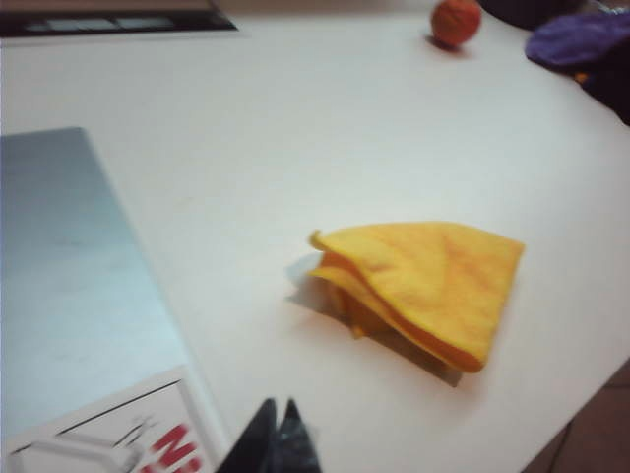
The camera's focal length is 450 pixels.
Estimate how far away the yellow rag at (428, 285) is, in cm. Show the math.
Real span ≈ 14.3 cm
Opposite edges: (317, 248), (501, 310)
Apparent span = √((501 − 317)² + (310 − 248)²) = 194 px
Depth = focal length × real span / apparent span = 450 × 14.3 / 194 = 33.2 cm
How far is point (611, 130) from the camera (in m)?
0.696
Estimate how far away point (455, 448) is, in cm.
27.9
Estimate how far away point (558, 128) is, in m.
0.652
